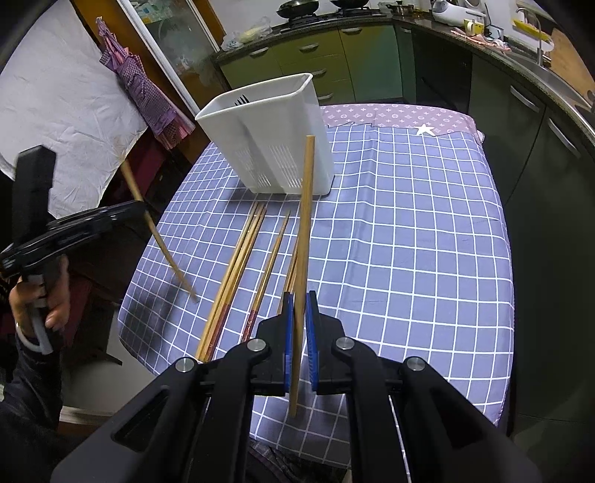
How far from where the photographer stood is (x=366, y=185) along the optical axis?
29.8cm

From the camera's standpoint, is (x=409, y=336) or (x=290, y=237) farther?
(x=290, y=237)

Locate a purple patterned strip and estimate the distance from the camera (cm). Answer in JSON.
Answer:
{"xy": [390, 113], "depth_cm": 37.1}

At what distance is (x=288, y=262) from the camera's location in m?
0.28

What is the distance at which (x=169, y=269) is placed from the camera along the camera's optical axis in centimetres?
34.7

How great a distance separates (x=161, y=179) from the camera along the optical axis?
1.34 meters

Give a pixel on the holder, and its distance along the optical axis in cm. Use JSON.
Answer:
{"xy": [275, 145], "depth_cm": 24.9}

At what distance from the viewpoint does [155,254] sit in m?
0.38

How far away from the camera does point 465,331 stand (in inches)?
6.94

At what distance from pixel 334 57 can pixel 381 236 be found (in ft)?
5.34

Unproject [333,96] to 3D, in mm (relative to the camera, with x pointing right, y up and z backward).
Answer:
(294, 1166, -1511)

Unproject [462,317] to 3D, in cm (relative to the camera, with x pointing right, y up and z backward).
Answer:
(17.5, -7.6, -18.4)

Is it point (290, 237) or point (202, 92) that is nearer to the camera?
point (290, 237)

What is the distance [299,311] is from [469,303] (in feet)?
0.66

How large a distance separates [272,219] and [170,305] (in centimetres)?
20.7

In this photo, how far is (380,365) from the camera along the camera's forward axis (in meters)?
0.07

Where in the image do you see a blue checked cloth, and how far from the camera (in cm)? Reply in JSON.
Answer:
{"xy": [408, 241], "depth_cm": 24.5}

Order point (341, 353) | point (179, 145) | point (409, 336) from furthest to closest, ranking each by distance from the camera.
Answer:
point (179, 145), point (409, 336), point (341, 353)

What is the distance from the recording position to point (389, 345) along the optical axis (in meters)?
0.20

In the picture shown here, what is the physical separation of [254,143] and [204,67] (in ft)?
4.88
